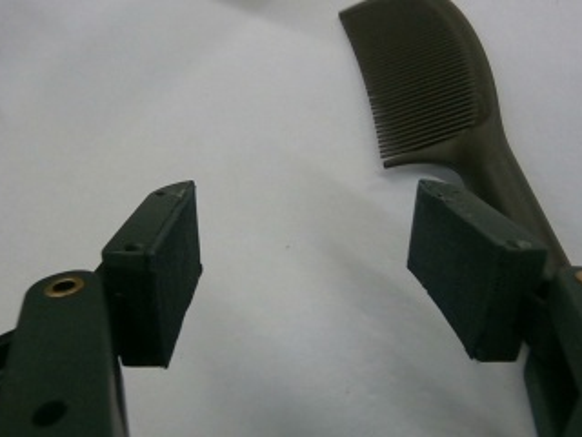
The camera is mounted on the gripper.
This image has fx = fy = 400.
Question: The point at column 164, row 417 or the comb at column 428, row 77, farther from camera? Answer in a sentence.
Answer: As for the point at column 164, row 417 and the comb at column 428, row 77, the farther away is the comb at column 428, row 77.

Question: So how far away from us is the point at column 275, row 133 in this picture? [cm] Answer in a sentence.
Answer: From the viewpoint of this photo, the point at column 275, row 133 is 19.0 cm away.

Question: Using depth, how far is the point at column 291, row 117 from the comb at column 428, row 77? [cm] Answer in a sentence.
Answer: Taking depth into account, the point at column 291, row 117 and the comb at column 428, row 77 are 6.4 cm apart.

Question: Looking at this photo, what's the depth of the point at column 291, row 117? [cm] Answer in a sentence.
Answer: In camera coordinates, the point at column 291, row 117 has a depth of 19.2 cm.

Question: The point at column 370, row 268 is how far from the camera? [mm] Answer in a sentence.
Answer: Measured from the camera, the point at column 370, row 268 is 151 mm away.

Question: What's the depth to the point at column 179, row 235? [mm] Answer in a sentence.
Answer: The estimated depth of the point at column 179, row 235 from the camera is 86 mm.

